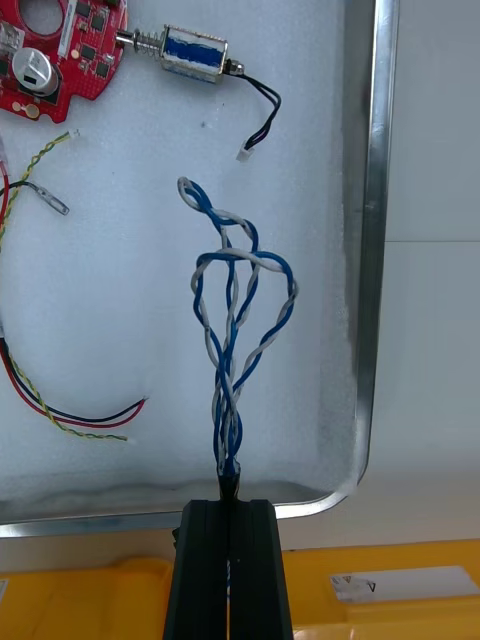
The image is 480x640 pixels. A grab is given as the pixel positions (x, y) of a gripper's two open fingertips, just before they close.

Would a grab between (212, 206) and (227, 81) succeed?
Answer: No

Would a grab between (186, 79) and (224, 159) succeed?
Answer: No

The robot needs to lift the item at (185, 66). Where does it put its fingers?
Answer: [[173, 100], [190, 11]]

